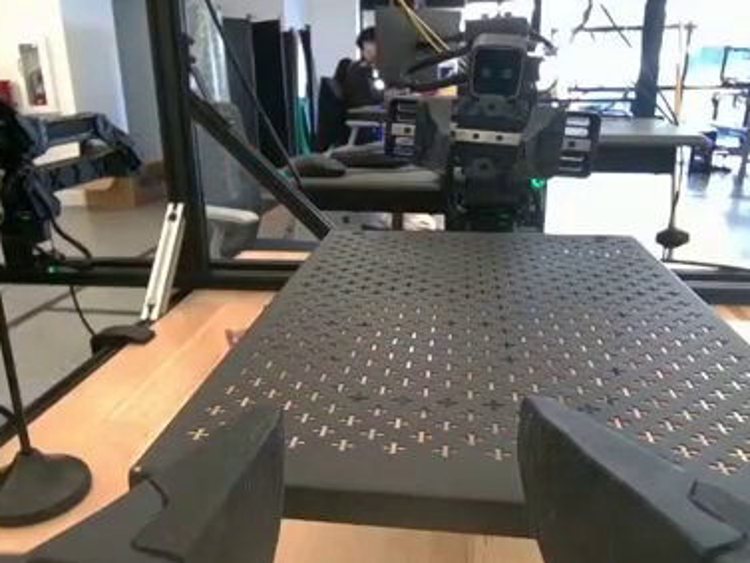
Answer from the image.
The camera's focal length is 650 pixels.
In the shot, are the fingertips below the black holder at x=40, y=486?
no
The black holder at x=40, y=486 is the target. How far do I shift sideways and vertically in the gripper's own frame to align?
20.6 cm to the left, then 19.1 cm down
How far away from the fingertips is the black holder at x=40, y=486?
37.3 cm
